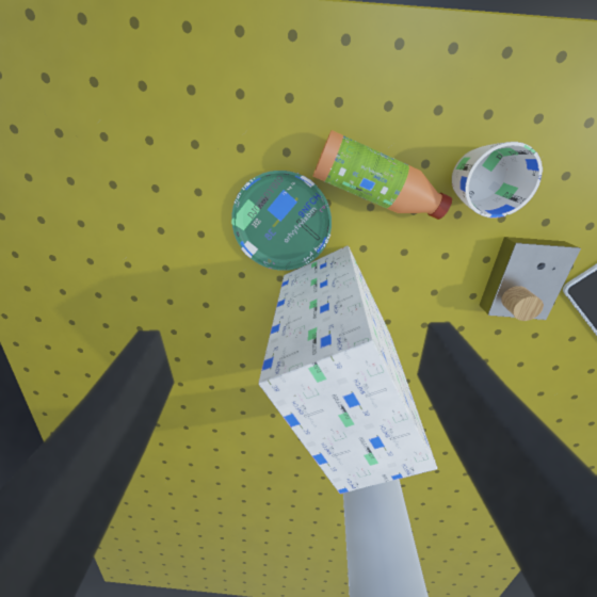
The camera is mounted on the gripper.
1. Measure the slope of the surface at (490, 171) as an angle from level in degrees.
0
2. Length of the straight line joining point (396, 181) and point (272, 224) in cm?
17.2
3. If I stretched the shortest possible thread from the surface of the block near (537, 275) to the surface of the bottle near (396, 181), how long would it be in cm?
10.8
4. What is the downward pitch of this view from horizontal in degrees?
62
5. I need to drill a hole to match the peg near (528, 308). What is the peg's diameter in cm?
3.6
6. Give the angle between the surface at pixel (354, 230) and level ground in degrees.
0
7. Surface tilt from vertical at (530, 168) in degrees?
4
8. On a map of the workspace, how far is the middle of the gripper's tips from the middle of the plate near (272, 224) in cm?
6.0
